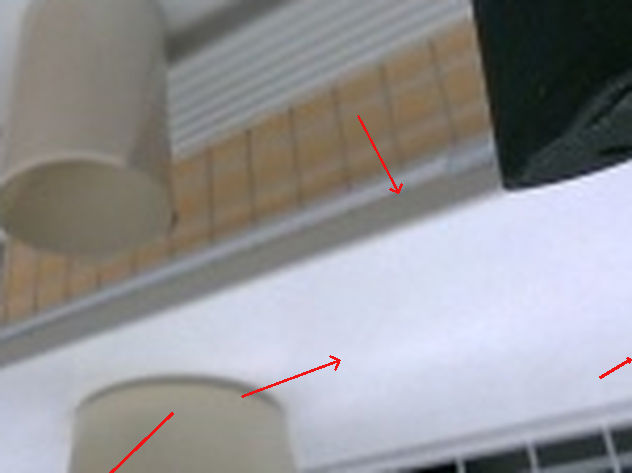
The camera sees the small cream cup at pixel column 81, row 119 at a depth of 32.3 cm.
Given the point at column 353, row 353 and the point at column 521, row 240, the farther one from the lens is the point at column 353, row 353.
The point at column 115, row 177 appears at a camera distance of 37.8 cm.
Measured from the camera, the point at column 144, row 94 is 34.7 cm away.
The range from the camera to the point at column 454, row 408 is 31.4 cm.
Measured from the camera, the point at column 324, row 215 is 23.4 cm away.
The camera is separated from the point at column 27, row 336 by 26.4 cm.
